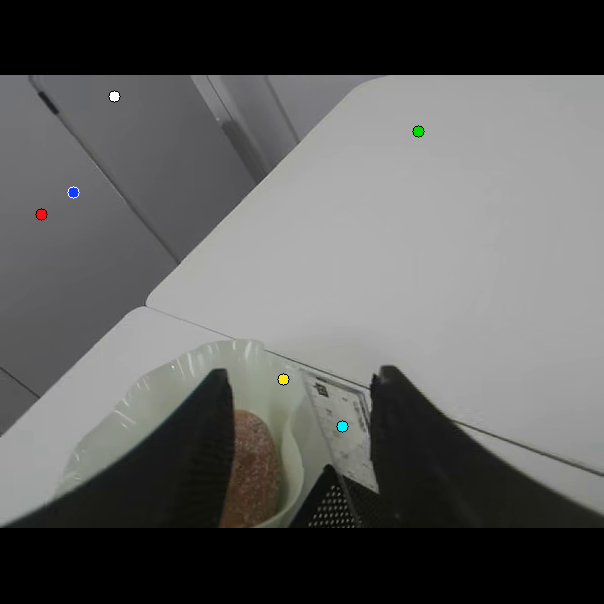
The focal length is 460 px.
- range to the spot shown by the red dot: 950 mm
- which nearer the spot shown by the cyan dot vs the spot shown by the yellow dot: the spot shown by the cyan dot
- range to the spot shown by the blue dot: 985 mm
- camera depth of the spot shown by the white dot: 1036 mm
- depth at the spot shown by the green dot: 650 mm
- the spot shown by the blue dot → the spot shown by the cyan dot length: 991 mm
